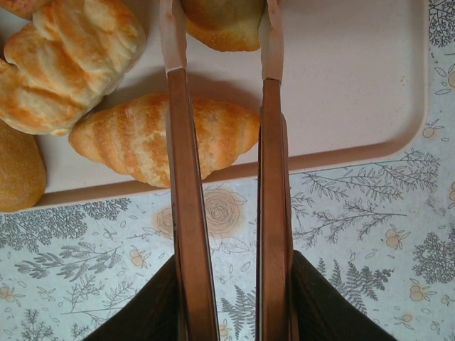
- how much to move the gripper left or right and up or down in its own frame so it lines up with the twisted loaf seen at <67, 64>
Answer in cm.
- left: 10.3 centimetres / up: 5.5 centimetres
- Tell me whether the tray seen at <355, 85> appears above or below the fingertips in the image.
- above
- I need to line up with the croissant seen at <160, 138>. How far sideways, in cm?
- left: 4.6 centimetres
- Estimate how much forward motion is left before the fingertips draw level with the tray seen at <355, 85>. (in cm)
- 14.2 centimetres
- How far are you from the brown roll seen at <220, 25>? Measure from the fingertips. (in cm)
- 10.3 centimetres
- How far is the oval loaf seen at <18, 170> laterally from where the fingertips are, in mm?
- left: 157 millimetres
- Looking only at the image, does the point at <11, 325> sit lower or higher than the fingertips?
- lower
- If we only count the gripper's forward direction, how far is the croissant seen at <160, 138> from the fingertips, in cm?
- 9.6 centimetres
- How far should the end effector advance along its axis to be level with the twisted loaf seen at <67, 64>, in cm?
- 11.2 centimetres
